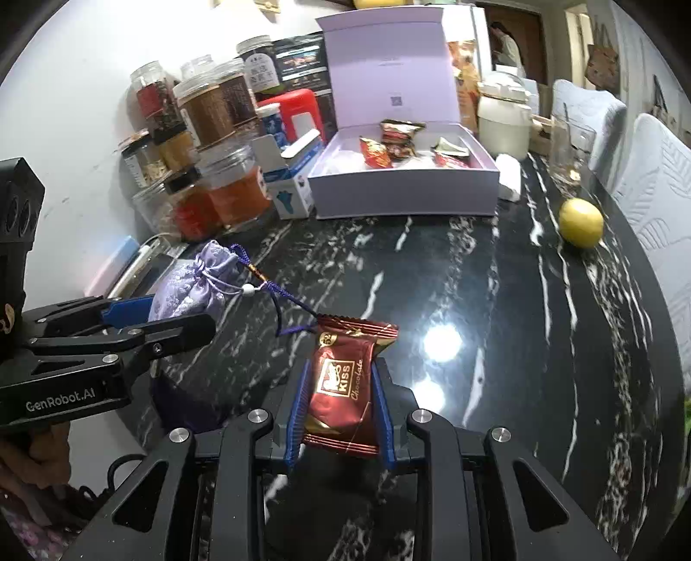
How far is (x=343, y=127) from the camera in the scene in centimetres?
41.3

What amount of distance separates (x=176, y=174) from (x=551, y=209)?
519mm

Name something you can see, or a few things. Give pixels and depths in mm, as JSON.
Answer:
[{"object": "pouch", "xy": [190, 285], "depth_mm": 131}, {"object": "maroon chocolate wrapper", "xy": [342, 385], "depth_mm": 110}]

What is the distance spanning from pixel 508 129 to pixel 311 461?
0.501 metres

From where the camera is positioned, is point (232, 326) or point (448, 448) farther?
point (232, 326)

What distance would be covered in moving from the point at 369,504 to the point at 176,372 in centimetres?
19.9

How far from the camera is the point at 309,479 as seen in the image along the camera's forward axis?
13.6 cm

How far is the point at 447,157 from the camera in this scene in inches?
13.42

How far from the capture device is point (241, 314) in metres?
0.241

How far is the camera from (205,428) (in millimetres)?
169

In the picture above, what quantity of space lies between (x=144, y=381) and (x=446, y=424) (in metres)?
0.275

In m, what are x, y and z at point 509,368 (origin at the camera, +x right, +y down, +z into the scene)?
(0.120, 0.052, 0.155)

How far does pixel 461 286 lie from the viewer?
0.211 meters

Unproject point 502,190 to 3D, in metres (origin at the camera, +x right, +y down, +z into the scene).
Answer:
(0.210, -0.134, 0.278)

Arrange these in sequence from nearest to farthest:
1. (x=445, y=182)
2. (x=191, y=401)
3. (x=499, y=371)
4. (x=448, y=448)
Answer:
(x=448, y=448) < (x=499, y=371) < (x=191, y=401) < (x=445, y=182)

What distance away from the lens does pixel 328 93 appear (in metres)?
0.393

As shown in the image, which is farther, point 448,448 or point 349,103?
point 349,103

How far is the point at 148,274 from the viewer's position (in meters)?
0.314
